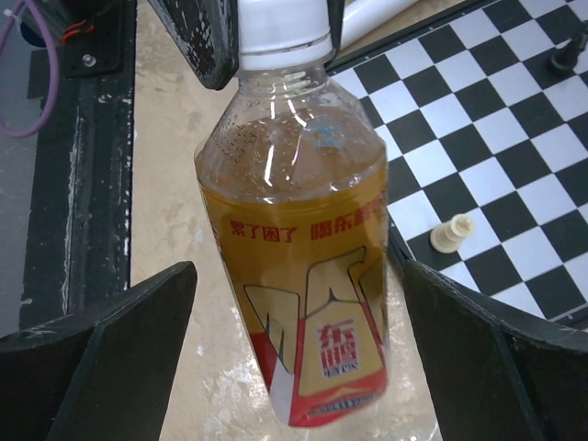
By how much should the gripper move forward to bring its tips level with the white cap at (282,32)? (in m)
about 0.010 m

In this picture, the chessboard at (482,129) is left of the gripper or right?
right

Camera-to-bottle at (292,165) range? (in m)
about 0.097 m

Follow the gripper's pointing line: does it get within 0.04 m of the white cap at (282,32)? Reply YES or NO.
NO

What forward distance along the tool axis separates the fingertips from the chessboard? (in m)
about 0.196 m

